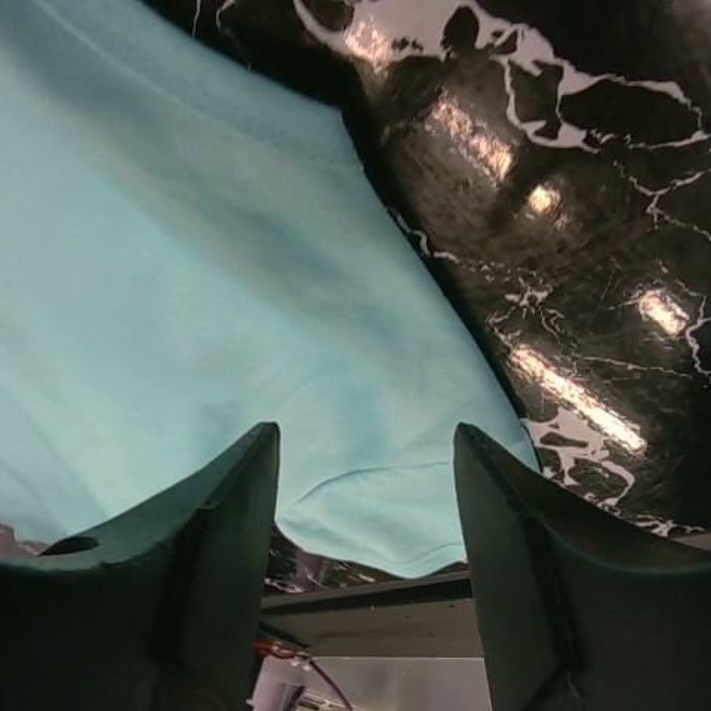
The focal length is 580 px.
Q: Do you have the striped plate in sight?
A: No.
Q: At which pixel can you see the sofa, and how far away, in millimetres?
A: I can't see the sofa here.
